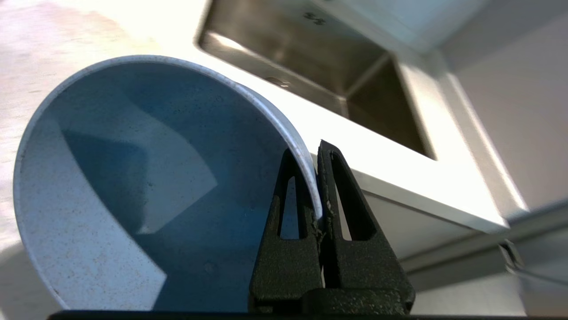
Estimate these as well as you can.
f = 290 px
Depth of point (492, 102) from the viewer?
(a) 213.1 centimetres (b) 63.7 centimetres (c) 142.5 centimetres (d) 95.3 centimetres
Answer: (b)
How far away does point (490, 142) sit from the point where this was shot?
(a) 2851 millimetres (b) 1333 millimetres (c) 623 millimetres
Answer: (c)
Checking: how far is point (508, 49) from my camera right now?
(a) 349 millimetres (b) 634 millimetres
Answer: (b)
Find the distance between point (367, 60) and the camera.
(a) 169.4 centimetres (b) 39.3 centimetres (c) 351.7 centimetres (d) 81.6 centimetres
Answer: (d)
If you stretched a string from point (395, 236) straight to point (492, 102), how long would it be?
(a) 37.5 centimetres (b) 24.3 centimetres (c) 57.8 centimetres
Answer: (a)
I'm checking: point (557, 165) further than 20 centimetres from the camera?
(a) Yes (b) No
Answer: (a)
